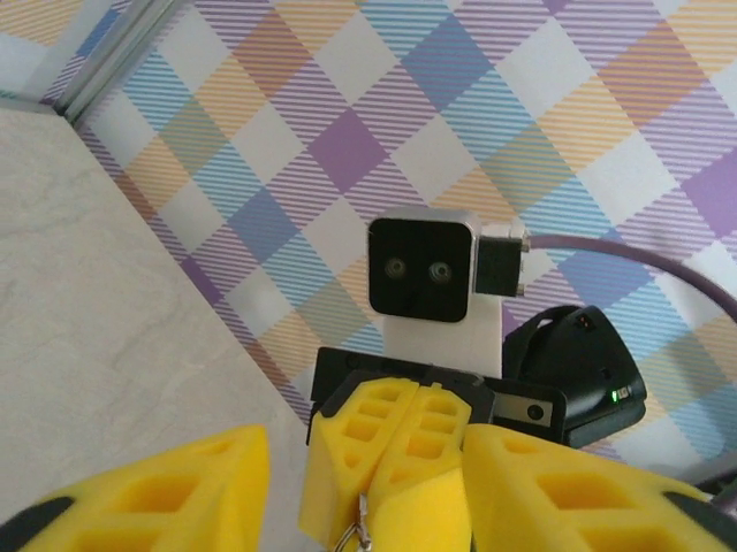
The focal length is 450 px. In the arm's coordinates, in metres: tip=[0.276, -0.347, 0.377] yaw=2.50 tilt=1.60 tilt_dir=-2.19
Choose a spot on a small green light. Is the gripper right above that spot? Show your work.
Small green light: pixel (615, 396)
Where the gripper would land: below the image
Gap right in the image ≈ 0.139 m
Gap up in the image ≈ 0.109 m
Image right, in the arm's axes = (cos(yaw), sin(yaw)) = (cos(2.50), sin(2.50)) = (-0.801, 0.598)
Image up, in the arm's axes = (-sin(yaw), cos(yaw)) = (-0.598, -0.801)
Move = gap right · image right + gap up · image up = 0.139 · (-0.801, 0.598) + 0.109 · (-0.598, -0.801) = (-0.177, -0.004) m
New position = tip + move = (0.276, -0.347) + (-0.177, -0.004) = (0.099, -0.351) m
Distance to move = √((-0.177)² + (-0.004)²) = 0.177 m
Lined up (within 0.02 m)? 0.177 ≥ 0.02, so no
